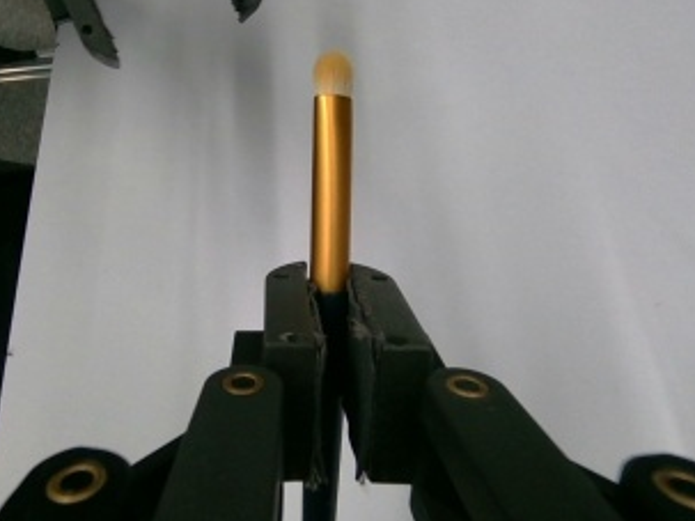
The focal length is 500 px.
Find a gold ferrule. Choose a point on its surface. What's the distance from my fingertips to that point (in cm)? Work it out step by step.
Where the fingertips would meet: pixel (314, 295), depth ≈ 11.2 cm
Gold ferrule: pixel (333, 106), depth ≈ 9.3 cm
Ahead = object depth - fingertip depth = 9.3 - 11.2 = -1.9 cm
Right of the fingertips ≈ 0.2 cm
Down from the fingertips ≈ -3.6 cm
Total distance = √(ahead² + right² + down²) = √((-1.9)² + 0.2² + (-3.6)²) = 4.1 cm
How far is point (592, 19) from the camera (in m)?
0.29
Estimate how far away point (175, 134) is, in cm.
28.4
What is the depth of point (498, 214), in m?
0.25
